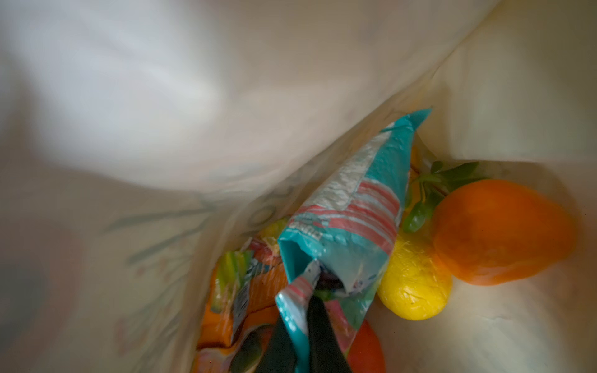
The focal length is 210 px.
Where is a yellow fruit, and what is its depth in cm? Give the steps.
Position in the image: (415, 286)
Edge pixels: (404, 318), (431, 245)
Apparent size = sqrt((431 - 404)^2 + (318 - 245)^2) = 78 px
True size ≈ 5.3 cm
Depth = focal length * true size / apparent size = 210 * 5.3 / 78 = 14.3 cm
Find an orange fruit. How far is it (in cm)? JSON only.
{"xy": [502, 232], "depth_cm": 11.0}
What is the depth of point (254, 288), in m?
0.128
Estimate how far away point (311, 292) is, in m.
0.072
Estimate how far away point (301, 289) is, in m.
0.071
